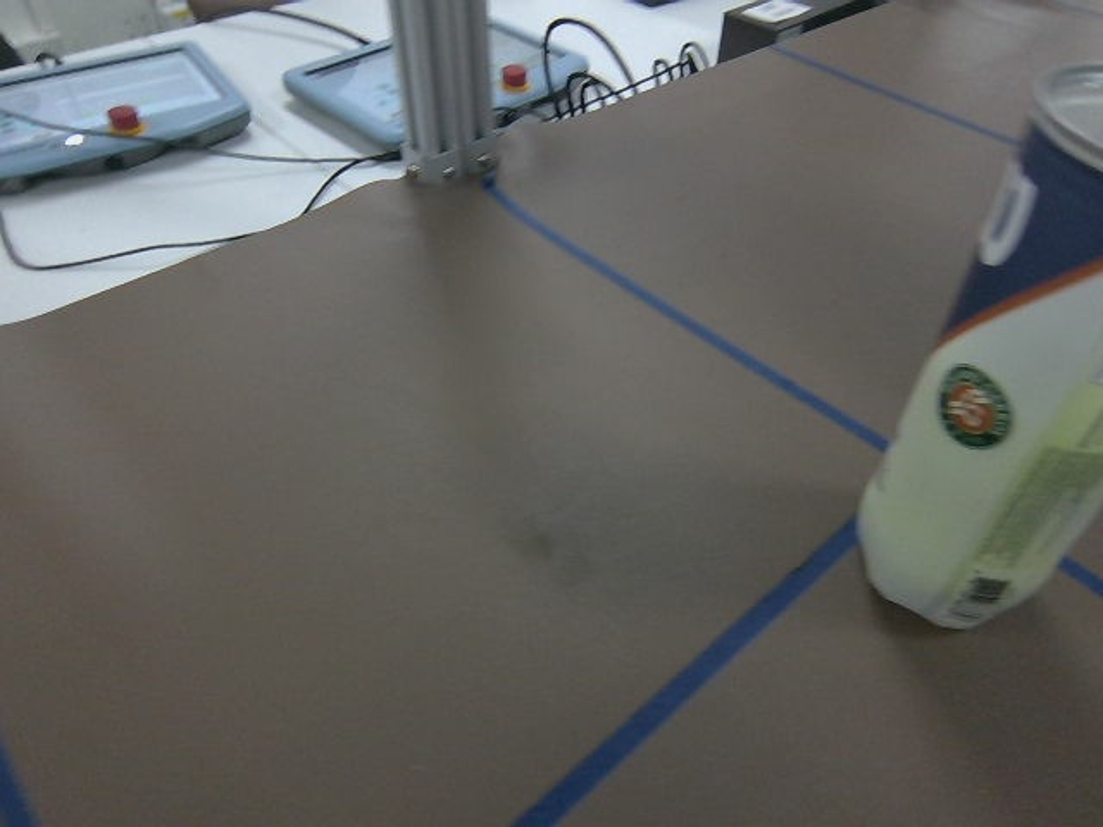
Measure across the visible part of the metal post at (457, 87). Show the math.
Real span ≈ 5.9 cm
Endpoints: (403, 91), (489, 85)
Span in the image = sqrt((489 - 403)^2 + (91 - 85)^2) = 86 px
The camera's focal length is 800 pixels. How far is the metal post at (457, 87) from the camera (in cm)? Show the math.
Distance = focal length * real span / span in the image = 800 * 5.9 / 86 = 54.9 cm
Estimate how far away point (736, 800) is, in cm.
32.1
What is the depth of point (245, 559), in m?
0.380
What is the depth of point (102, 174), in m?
0.748
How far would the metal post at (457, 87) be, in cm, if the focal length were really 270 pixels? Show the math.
Distance = focal length * real span / span in the image = 270 * 5.9 / 86 = 18.5 cm
